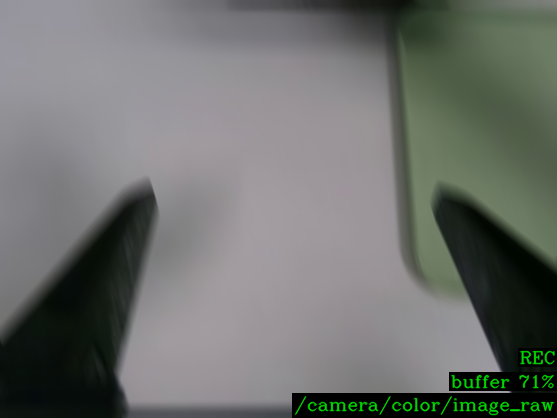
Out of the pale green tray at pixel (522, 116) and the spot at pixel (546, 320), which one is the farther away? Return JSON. {"result": "pale green tray at pixel (522, 116)"}
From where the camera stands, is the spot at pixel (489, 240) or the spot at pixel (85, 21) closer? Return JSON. {"result": "spot at pixel (489, 240)"}
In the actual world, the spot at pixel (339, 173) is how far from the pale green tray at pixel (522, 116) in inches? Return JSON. {"result_in": 7.1}
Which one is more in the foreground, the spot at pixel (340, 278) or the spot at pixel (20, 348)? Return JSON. {"result": "spot at pixel (20, 348)"}
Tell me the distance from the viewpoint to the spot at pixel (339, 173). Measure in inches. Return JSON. {"result_in": 12.5}
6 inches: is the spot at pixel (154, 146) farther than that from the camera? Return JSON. {"result": true}
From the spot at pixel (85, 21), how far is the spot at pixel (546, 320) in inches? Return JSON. {"result_in": 15.6}
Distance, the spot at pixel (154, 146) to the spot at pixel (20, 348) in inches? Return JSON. {"result_in": 10.4}
